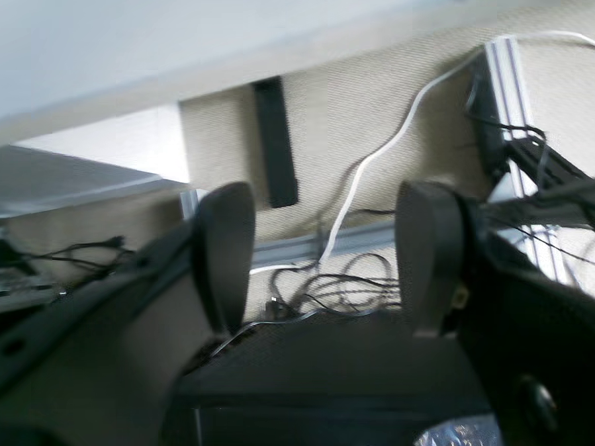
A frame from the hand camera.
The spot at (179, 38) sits 17 centimeters from the camera.
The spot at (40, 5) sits 20 centimeters from the camera.
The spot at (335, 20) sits 15 centimeters from the camera.
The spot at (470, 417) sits 40 centimeters from the camera.
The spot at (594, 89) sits 50 centimeters from the camera.
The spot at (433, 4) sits 14 centimeters from the camera.
